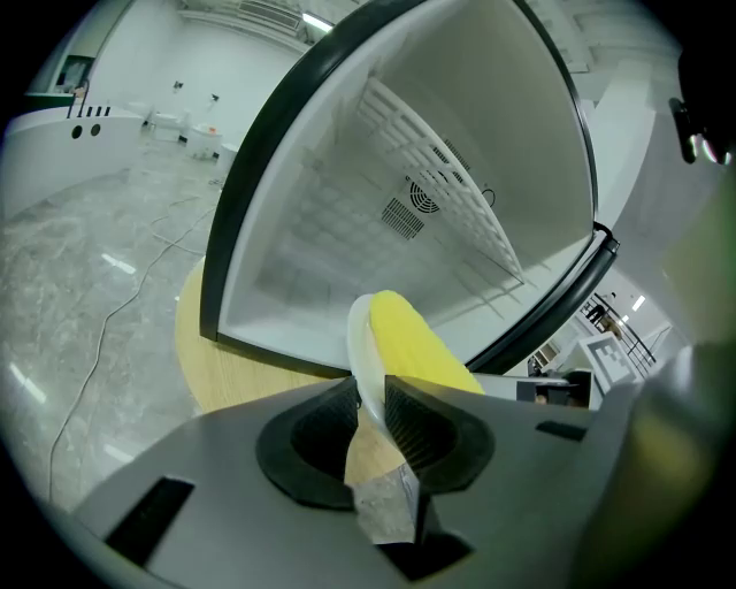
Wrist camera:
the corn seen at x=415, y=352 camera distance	13 centimeters.
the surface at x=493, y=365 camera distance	27 centimeters.
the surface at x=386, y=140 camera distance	18 centimeters.
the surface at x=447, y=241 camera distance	36 centimeters.
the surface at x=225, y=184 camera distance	8 centimeters.
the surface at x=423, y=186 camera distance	26 centimeters.
